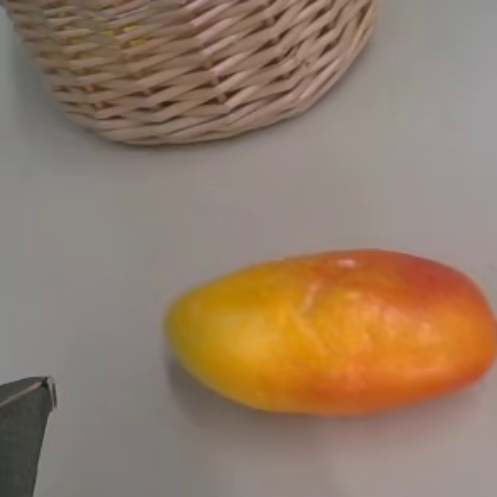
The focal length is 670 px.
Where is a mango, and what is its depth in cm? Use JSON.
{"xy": [333, 330], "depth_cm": 20.3}
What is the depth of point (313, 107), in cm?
34.2
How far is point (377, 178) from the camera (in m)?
0.307
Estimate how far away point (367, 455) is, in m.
0.229
